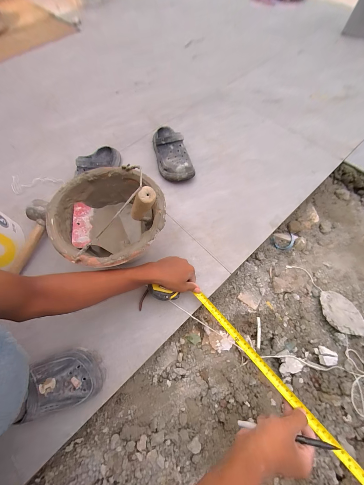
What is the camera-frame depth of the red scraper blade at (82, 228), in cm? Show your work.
Opposite edges: (82, 202), (80, 249)
Real size parallel to the image plane ≈ 11.0 cm
Size in the image = √((82 - 80)² + (249 - 202)²) = 47 px
Focal length ≈ 190 px
Distance = focal length · real size / size in the image = 190 · 11.0 / 47 = 44.5 cm
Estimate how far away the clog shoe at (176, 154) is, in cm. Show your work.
Opposite edges: (161, 127), (180, 181)
Real size parallel to the image plane ≈ 19.5 cm
Size in the image = √((180 - 161)² + (181 - 127)²) = 57 px
Distance = focal length · real size / size in the image = 190 · 19.5 / 57 = 65.0 cm
